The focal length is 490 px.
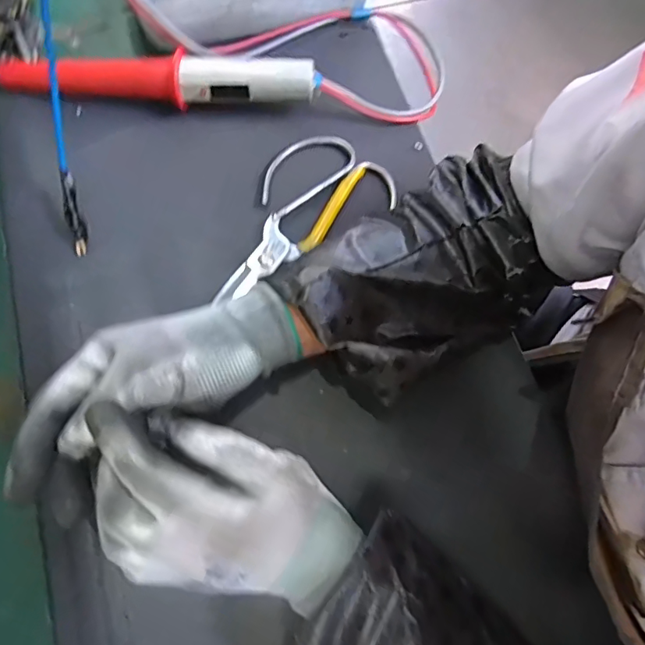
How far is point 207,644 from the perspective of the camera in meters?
0.286

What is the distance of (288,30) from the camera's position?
436mm

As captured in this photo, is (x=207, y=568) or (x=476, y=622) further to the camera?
(x=476, y=622)

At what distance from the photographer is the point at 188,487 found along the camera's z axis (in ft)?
0.732

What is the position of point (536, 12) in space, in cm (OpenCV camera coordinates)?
(61.9, -89.6, 145.0)

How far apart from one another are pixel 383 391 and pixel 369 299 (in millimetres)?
58

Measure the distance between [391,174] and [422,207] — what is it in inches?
4.06

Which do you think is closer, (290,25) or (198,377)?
(198,377)

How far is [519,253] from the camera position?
318 mm

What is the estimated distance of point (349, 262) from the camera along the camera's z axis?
0.307 meters

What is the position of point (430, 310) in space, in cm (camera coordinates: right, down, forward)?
(7.0, -0.8, 32.6)

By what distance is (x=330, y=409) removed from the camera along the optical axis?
340mm

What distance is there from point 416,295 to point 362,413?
89 mm

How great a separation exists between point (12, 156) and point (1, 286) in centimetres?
11.3

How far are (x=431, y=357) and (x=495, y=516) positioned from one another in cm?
10.9

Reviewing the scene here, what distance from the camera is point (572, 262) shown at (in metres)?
0.304

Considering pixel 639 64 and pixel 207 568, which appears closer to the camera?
pixel 207 568

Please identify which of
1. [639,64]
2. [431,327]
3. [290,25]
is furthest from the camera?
[290,25]

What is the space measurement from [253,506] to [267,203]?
0.231m

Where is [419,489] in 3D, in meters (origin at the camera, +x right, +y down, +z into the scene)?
(0.063, 0.109, 0.326)

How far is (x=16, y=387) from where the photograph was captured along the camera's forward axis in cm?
31.9

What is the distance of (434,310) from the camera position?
0.327 metres

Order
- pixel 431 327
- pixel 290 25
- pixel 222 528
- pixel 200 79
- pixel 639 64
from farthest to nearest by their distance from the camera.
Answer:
pixel 290 25 → pixel 200 79 → pixel 431 327 → pixel 639 64 → pixel 222 528
